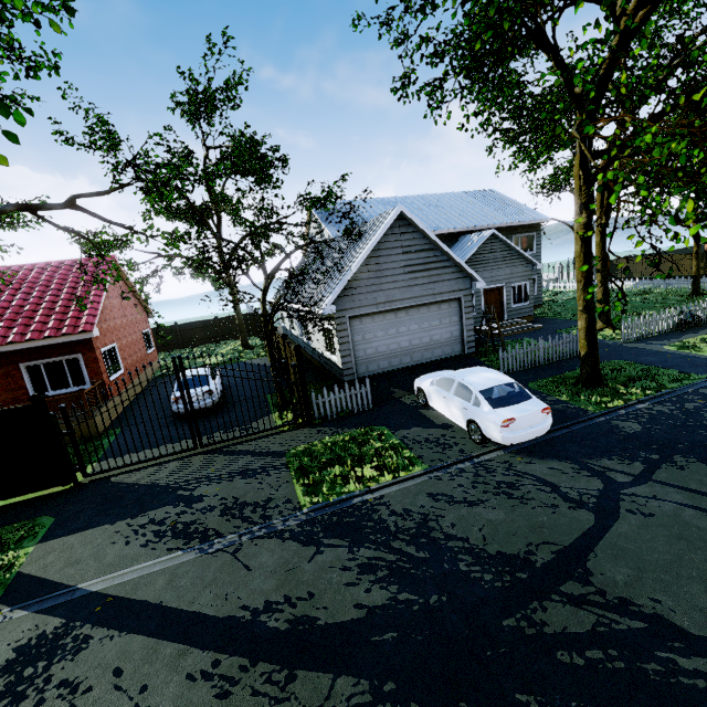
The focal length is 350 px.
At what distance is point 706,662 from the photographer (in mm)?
3893

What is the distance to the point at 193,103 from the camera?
51.8ft

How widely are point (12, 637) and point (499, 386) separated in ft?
36.4

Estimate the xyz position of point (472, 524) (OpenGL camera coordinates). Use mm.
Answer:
(2148, -3087, -6395)

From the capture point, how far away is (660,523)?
5832 millimetres

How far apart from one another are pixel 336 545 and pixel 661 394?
10.5m

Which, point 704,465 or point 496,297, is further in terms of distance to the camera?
point 496,297

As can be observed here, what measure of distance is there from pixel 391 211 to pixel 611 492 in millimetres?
10905

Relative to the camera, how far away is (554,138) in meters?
12.4

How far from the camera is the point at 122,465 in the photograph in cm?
1001

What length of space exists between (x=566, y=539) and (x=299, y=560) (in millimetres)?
4445

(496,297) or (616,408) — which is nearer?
(616,408)

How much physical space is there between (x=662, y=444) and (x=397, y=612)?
7.23 meters

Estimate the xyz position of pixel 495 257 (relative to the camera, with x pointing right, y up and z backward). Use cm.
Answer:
(836, 563, -2081)

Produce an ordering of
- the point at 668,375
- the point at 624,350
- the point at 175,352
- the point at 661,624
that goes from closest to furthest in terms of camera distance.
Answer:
the point at 661,624
the point at 668,375
the point at 624,350
the point at 175,352

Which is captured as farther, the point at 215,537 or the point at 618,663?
the point at 215,537

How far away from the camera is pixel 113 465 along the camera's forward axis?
10453mm

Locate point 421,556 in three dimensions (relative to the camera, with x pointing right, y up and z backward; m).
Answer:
(1.12, -3.35, -5.85)

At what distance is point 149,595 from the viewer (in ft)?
19.1

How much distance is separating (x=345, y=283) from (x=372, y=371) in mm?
3690

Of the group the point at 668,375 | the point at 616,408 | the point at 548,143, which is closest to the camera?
the point at 616,408

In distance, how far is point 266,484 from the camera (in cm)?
848

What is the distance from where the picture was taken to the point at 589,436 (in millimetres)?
8734
